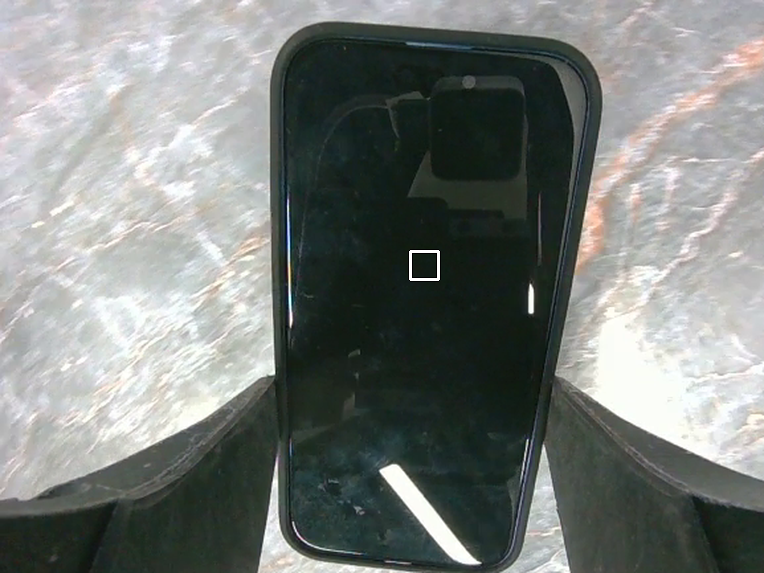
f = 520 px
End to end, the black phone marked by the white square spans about 14.8 cm.
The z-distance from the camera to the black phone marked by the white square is 12.8 cm.
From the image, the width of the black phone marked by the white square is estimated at 7.5 cm.
